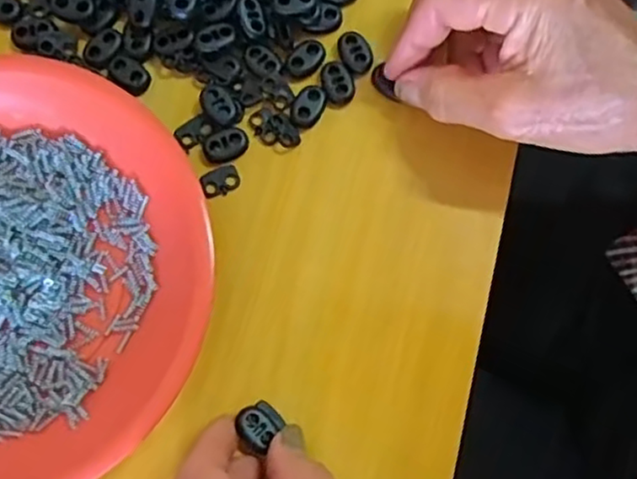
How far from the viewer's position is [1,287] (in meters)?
0.30

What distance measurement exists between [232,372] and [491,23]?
0.19 metres

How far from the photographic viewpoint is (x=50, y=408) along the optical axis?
29.5 centimetres

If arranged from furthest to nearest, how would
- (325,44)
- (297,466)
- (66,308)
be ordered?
(325,44) > (66,308) > (297,466)

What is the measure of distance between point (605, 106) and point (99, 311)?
0.23 m

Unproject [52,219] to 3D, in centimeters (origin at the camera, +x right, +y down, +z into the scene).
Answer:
(-12.2, -0.9, 30.9)

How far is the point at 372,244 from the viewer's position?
32.3 centimetres

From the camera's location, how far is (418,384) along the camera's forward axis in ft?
1.02

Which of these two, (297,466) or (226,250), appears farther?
(226,250)

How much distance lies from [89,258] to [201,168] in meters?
0.07

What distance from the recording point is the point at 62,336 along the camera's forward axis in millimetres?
301

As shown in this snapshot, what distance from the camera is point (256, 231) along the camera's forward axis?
32.0cm

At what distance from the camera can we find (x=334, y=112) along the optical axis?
328 millimetres

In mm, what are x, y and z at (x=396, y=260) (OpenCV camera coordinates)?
(38, 10, 323)

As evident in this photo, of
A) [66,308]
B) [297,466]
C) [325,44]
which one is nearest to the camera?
[297,466]

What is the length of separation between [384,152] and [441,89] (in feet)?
0.15

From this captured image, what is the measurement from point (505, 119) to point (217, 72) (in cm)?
14.0

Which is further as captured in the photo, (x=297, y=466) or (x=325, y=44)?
(x=325, y=44)

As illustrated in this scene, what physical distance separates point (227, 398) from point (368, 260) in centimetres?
9.2

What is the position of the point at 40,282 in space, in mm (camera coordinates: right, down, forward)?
(-126, 20, 303)

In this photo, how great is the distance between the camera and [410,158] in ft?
1.07

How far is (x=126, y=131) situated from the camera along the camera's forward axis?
0.31 meters

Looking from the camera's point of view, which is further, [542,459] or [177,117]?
[542,459]
